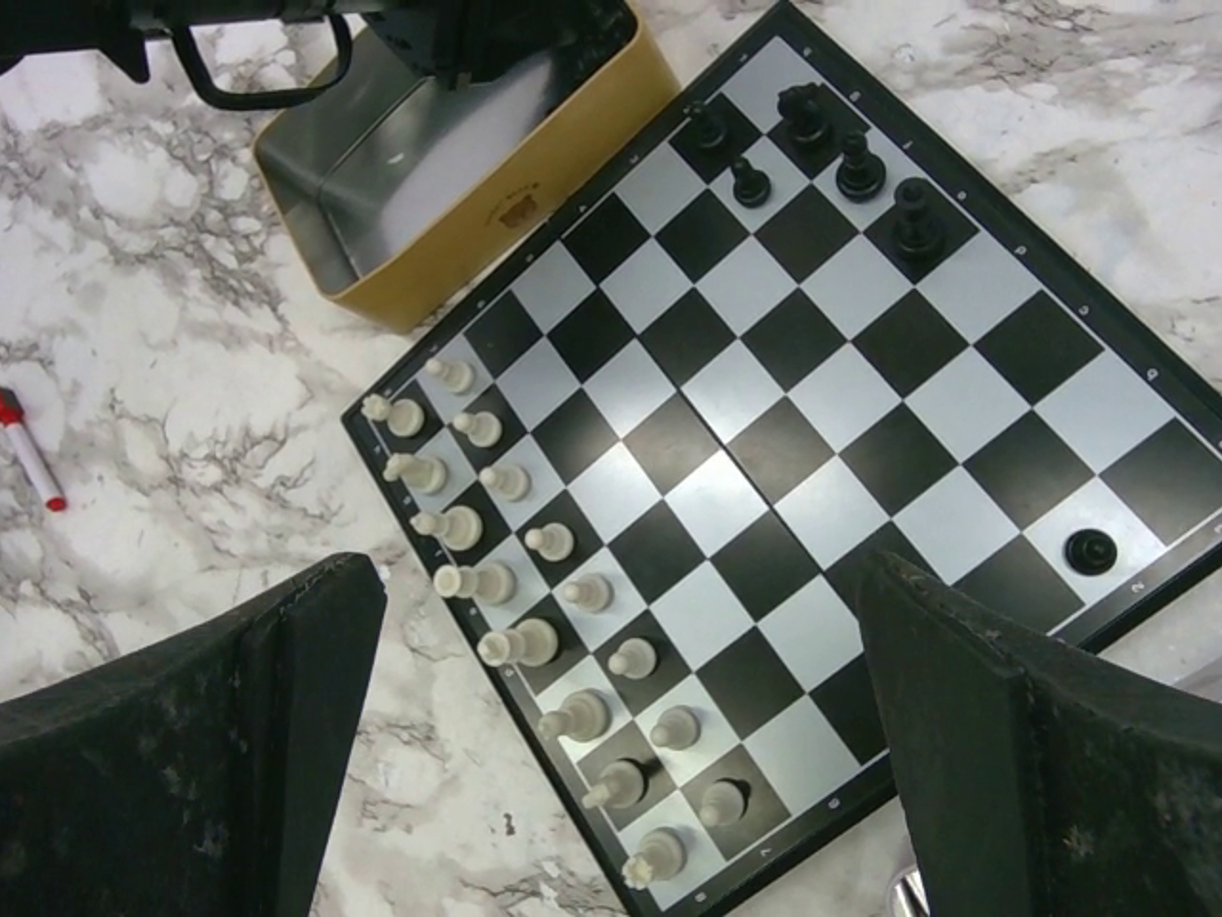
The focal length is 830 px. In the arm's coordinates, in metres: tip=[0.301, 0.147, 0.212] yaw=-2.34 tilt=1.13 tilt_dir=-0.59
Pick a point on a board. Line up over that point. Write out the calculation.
Board: pixel (789, 402)
Going straight down, the gripper lands at: (805, 611)
Gap right in the image ≈ -0.002 m
Gap up in the image ≈ 0.081 m
Image right, in the arm's axes = (cos(yaw), sin(yaw)) = (cos(-2.34), sin(-2.34)) = (-0.696, -0.718)
Image up, in the arm's axes = (-sin(yaw), cos(yaw)) = (0.718, -0.696)
Move = gap right × image right + gap up × image up = -0.002 × (-0.696, -0.718) + 0.081 × (0.718, -0.696) = (0.060, -0.055) m
Goal = tip + move = (0.301, 0.147) + (0.060, -0.055) = (0.361, 0.092) m
Length of the move = √(0.060² + (-0.055)²) = 0.081 m
Lined up to begin with (within 0.02 m)? 0.081 ≥ 0.02, so no
